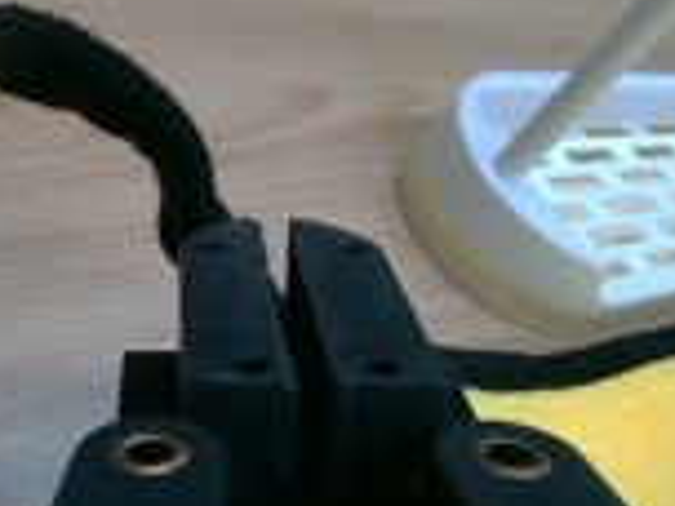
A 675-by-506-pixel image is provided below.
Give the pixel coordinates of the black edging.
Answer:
(95, 86)

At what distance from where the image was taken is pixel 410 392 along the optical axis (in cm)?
7.9

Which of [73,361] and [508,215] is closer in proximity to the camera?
[73,361]

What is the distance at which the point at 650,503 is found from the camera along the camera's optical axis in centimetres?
20.8

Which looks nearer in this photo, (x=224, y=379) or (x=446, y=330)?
(x=224, y=379)

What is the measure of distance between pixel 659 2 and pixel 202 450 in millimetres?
154

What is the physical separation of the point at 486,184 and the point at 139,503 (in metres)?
0.168

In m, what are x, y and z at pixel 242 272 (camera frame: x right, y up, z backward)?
(-0.010, -0.002, -0.096)

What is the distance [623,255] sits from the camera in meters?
0.257

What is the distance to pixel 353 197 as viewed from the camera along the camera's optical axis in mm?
239

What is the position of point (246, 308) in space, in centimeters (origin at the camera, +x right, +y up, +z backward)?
(-0.9, -0.5, -8.9)

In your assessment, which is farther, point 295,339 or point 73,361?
point 73,361

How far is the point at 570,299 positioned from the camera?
0.230m

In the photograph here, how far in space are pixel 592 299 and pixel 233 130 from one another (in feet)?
0.301

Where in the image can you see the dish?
[659, 184]

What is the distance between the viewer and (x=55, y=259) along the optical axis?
0.180 m

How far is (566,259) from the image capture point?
22.2 centimetres

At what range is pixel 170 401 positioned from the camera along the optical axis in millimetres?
87

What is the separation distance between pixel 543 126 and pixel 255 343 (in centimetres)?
14.5
